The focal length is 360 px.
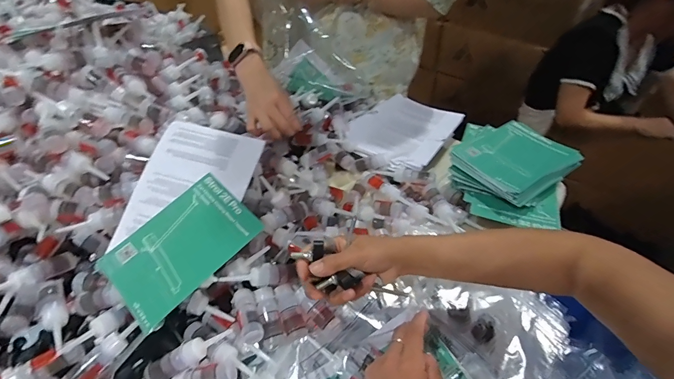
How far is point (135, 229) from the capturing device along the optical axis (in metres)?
0.461

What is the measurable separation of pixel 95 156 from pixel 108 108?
0.084m

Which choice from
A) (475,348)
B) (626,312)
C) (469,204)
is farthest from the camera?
(469,204)

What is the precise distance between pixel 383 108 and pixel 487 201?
1.094ft

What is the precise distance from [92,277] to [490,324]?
0.533 metres

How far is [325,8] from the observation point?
742mm

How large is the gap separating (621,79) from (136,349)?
4.892 feet

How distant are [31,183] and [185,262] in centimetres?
27.2

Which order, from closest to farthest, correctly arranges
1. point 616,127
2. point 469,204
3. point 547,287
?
1. point 547,287
2. point 469,204
3. point 616,127

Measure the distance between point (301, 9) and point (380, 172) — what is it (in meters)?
0.387

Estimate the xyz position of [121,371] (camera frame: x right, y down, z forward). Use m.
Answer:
(-0.251, 0.212, 0.413)

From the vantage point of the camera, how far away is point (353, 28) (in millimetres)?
766

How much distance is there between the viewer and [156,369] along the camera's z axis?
15.75 inches

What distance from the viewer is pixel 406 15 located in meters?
0.768

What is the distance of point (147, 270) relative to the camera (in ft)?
1.426

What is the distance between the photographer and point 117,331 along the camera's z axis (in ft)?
1.386

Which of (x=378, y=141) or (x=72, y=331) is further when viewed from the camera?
(x=378, y=141)

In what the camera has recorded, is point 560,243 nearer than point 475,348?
Yes

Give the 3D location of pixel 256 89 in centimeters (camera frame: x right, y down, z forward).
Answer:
(-13.0, -16.2, 57.7)

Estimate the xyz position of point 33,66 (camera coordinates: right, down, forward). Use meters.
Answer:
(-0.458, -0.186, 0.536)

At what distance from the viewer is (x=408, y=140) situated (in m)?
0.723

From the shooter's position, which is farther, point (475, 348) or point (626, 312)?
point (475, 348)

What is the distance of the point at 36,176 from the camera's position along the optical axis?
501 mm
